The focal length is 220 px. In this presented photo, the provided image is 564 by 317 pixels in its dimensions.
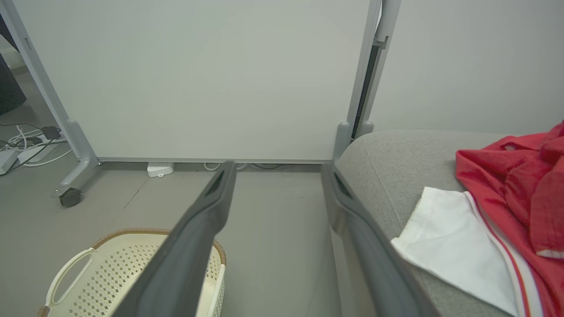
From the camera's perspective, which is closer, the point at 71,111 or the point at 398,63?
the point at 398,63

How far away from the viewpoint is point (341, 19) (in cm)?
54.4

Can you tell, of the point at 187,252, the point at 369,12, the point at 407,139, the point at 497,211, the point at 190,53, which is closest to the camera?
the point at 187,252

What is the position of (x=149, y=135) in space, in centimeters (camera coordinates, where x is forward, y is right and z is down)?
(74.7, -45.8, -7.3)

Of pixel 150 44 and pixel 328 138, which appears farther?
pixel 328 138

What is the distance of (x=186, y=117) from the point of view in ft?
2.32

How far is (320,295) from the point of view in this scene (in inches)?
19.61

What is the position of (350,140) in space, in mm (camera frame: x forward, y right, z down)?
(767, 251, -57)

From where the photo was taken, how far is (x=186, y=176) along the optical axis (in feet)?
2.74

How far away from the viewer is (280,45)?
580 millimetres

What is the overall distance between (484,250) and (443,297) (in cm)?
6.7

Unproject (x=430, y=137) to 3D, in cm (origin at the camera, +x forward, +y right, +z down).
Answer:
(41.2, 29.2, -3.7)

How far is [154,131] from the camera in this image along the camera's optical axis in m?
0.74

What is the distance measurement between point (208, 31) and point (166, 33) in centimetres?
11.2

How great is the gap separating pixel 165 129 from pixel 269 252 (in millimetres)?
529

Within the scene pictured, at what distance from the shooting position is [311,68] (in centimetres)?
61.4

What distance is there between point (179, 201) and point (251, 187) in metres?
0.25

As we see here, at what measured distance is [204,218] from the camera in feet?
0.25

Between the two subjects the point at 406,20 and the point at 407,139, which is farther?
the point at 406,20

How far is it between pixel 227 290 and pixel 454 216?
0.49 m

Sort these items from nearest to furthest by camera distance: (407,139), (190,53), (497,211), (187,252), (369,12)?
1. (187,252)
2. (497,211)
3. (407,139)
4. (369,12)
5. (190,53)

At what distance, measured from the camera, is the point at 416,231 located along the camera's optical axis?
0.24 metres

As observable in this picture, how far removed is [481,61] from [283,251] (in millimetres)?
787
